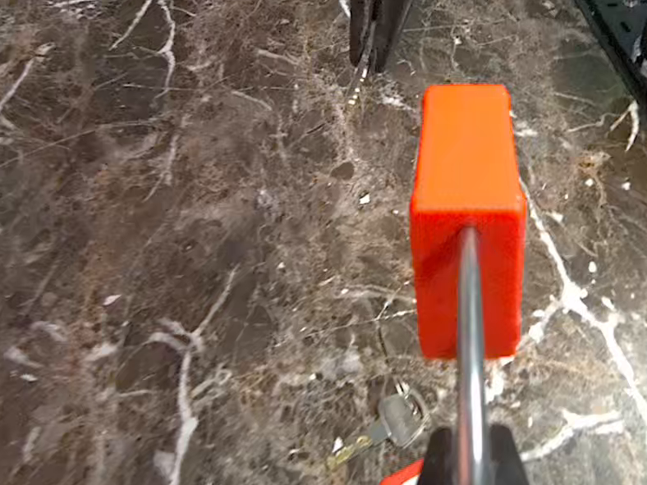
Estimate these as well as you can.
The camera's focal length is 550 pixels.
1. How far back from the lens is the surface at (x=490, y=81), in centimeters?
Approximately 43.7 cm.
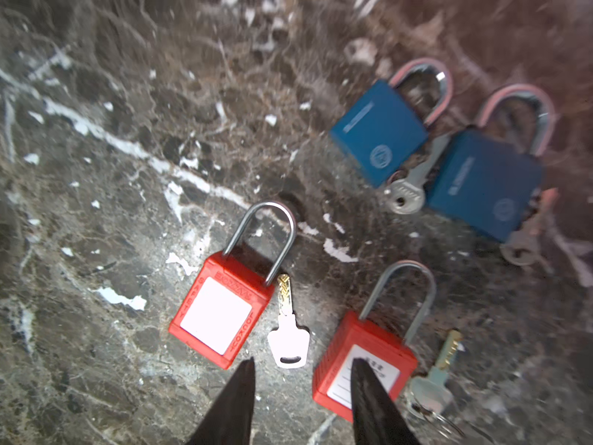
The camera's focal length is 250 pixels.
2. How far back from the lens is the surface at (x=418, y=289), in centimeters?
Approximately 14.2 cm.
